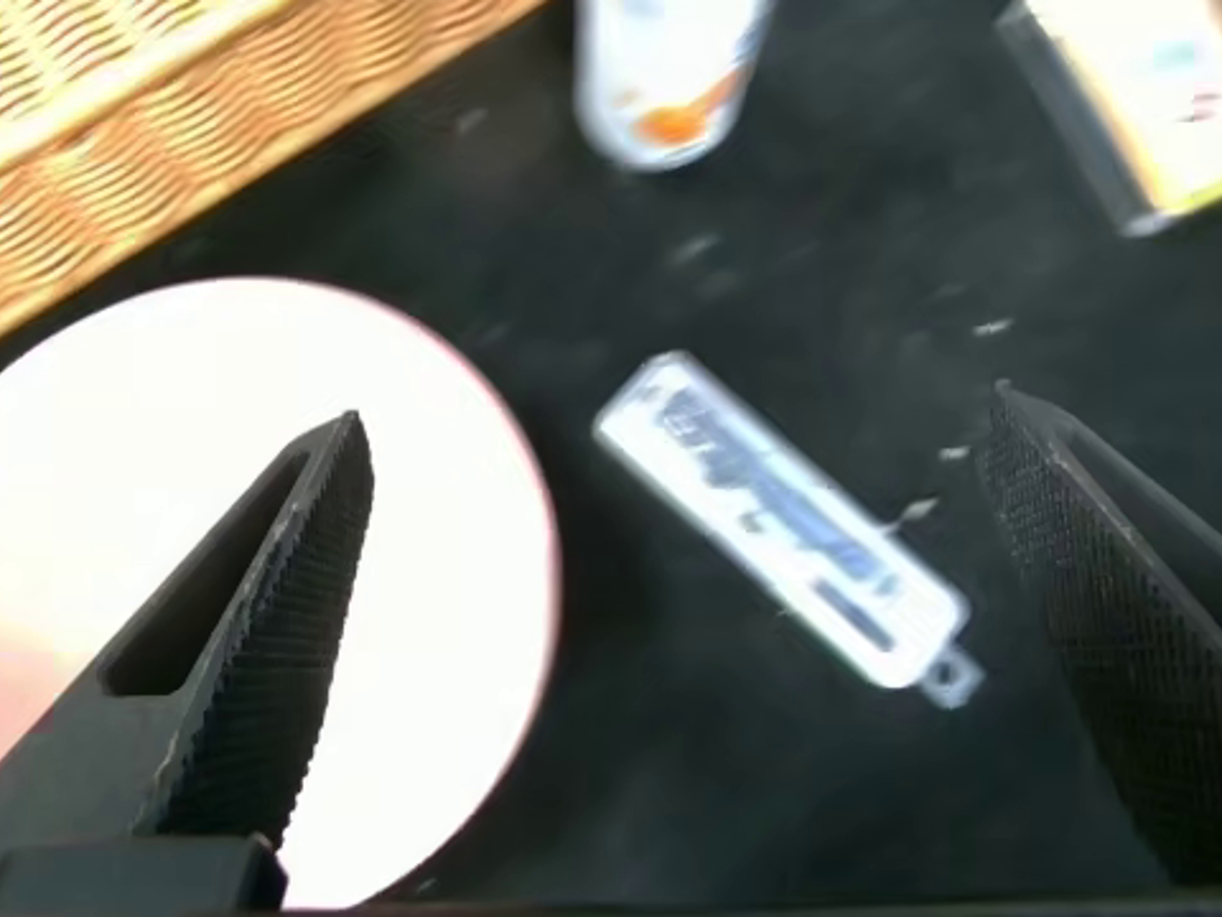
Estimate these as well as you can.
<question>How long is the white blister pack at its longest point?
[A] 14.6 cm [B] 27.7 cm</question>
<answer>[A] 14.6 cm</answer>
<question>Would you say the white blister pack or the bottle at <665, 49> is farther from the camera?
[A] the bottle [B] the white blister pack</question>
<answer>[B] the white blister pack</answer>
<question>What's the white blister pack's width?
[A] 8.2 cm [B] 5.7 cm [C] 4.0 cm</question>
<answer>[C] 4.0 cm</answer>
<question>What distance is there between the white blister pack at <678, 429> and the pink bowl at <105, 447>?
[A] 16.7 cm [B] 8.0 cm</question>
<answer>[A] 16.7 cm</answer>
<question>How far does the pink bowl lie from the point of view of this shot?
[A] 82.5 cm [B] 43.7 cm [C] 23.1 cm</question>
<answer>[C] 23.1 cm</answer>
